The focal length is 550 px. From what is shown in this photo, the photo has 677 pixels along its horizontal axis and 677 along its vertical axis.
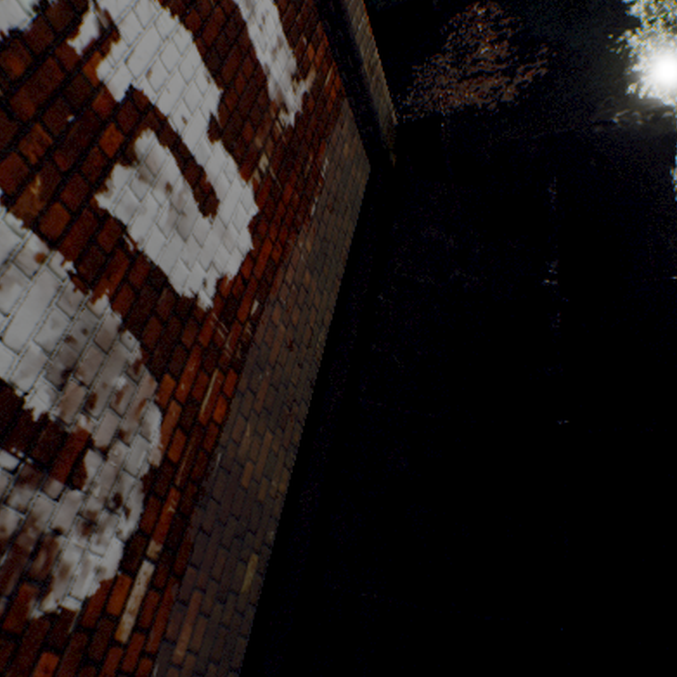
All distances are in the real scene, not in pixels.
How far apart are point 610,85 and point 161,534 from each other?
6086mm

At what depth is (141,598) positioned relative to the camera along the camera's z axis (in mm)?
1970

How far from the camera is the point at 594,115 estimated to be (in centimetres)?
566

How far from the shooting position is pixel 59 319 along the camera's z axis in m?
1.81

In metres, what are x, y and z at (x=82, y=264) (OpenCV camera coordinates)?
(-0.90, -0.25, 1.94)

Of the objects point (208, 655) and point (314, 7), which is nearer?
point (208, 655)

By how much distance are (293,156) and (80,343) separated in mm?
2172

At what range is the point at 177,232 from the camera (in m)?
2.45

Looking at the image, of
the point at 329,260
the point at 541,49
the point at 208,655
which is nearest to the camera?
the point at 208,655

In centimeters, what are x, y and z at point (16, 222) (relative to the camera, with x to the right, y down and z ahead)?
(-100, -34, 172)

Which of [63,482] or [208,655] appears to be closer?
[63,482]

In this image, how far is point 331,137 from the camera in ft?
14.0

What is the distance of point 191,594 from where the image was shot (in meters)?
2.24

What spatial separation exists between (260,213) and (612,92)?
4448mm

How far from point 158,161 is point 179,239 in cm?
32

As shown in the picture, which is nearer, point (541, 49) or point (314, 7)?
point (314, 7)

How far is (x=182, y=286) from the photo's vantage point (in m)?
2.44

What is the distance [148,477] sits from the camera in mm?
2090

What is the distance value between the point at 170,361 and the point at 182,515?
2.15 ft

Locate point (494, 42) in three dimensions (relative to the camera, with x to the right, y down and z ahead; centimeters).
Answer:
(191, -363, 760)

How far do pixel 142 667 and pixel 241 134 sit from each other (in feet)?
8.45

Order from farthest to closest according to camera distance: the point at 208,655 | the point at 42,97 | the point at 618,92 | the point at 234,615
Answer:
the point at 618,92, the point at 234,615, the point at 208,655, the point at 42,97

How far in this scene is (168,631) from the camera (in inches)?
82.0
